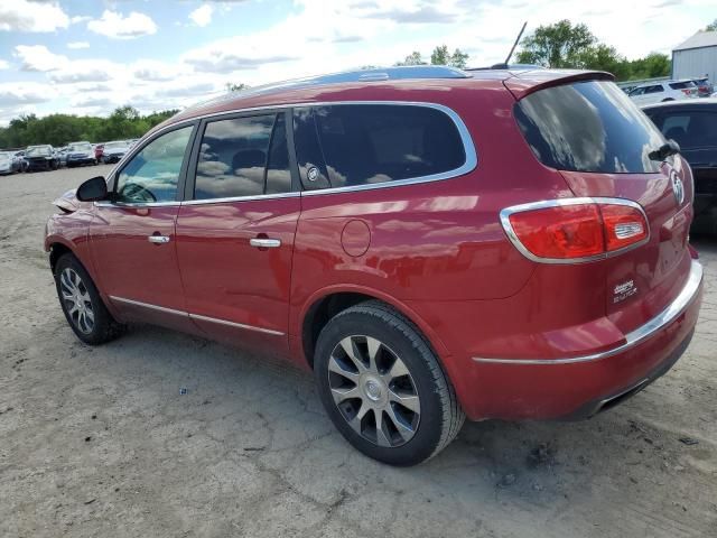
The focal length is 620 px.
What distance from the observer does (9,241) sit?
10586 millimetres

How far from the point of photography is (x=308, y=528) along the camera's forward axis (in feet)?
8.70

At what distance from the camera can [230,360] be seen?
4516mm

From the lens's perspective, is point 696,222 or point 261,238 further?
point 696,222

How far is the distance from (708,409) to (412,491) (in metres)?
1.73

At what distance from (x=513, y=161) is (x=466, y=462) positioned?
58.9 inches

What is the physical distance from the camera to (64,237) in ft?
15.9

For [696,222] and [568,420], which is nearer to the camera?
[568,420]

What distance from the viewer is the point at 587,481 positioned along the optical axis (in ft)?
9.23

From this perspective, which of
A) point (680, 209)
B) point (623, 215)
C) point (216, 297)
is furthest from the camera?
point (216, 297)

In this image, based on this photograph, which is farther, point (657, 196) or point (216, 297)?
point (216, 297)

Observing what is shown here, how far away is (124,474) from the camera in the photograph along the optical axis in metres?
3.16

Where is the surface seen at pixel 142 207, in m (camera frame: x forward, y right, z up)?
(4.07, -1.43, 0.40)

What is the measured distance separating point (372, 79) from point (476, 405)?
165 cm

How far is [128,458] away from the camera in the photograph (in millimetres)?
3305

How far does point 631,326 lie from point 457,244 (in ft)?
2.55

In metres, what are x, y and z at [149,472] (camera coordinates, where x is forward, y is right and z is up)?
(3.17, -1.07, -1.05)

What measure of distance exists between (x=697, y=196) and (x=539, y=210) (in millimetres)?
5047

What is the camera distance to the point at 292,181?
3.18 meters

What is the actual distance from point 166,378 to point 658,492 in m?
3.12

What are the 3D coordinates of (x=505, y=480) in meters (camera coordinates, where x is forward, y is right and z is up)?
(2.87, 0.69, -0.98)

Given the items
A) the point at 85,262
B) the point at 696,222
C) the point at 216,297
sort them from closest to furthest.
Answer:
1. the point at 216,297
2. the point at 85,262
3. the point at 696,222

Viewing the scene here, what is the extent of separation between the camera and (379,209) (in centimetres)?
274
